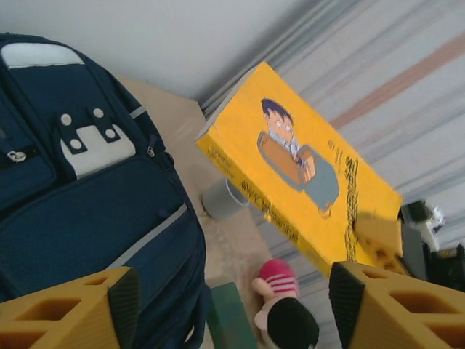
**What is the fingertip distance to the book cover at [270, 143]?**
It's 142 mm.

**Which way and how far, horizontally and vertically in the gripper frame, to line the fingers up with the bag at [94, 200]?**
It's 163 mm to the left and 105 mm down.

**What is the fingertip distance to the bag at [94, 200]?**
It's 290 mm.

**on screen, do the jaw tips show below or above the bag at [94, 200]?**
In the image, the jaw tips are below the bag at [94, 200].

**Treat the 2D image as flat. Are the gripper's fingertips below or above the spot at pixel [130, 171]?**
In the 2D image, the gripper's fingertips are below the spot at pixel [130, 171].

